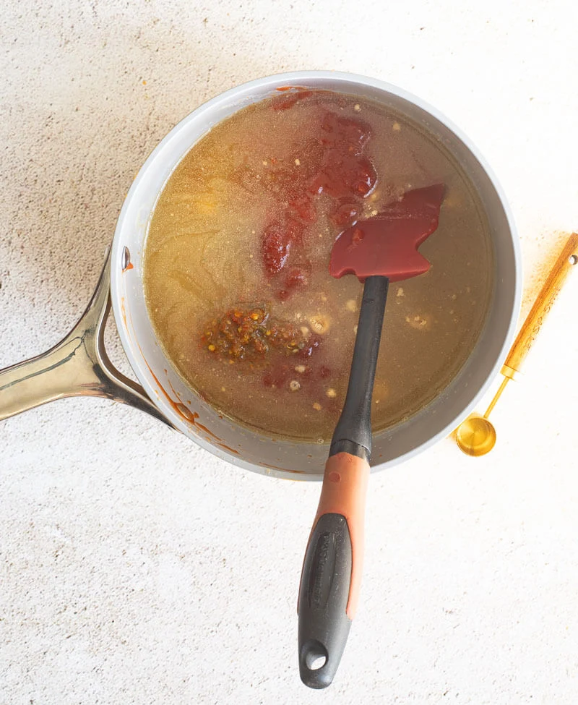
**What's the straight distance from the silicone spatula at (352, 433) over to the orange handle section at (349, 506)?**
approximately 4.8 cm

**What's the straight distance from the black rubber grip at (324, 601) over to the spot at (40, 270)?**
approximately 29.7 cm

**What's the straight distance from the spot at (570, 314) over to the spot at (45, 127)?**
approximately 37.4 cm

